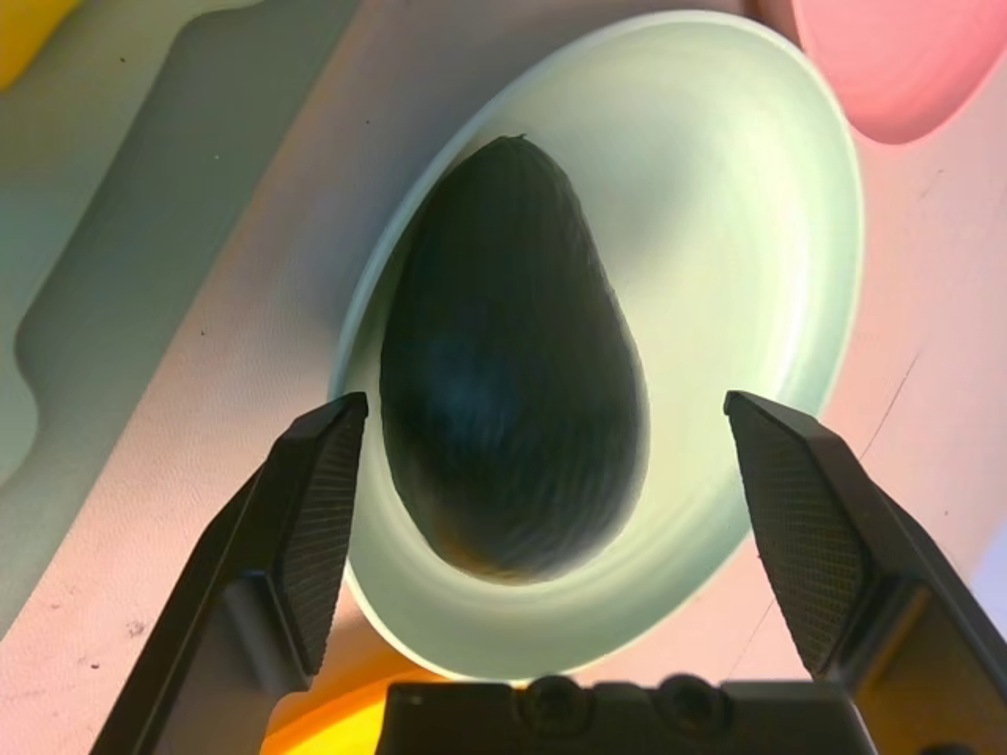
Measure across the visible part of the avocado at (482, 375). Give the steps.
True size ≈ 5.7 cm
Edges: (381, 416), (624, 319)
Apparent size = √((624 - 381)² + (416 - 319)²) = 262 px
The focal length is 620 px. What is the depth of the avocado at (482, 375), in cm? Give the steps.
Depth = focal length × true size / apparent size = 620 × 5.7 / 262 = 13.5 cm
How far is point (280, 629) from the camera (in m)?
0.08
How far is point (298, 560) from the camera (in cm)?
8.6
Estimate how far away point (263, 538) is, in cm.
8.3
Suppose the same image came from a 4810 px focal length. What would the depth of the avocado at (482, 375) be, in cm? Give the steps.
Depth = focal length × true size / apparent size = 4810 × 5.7 / 262 = 104.6 cm
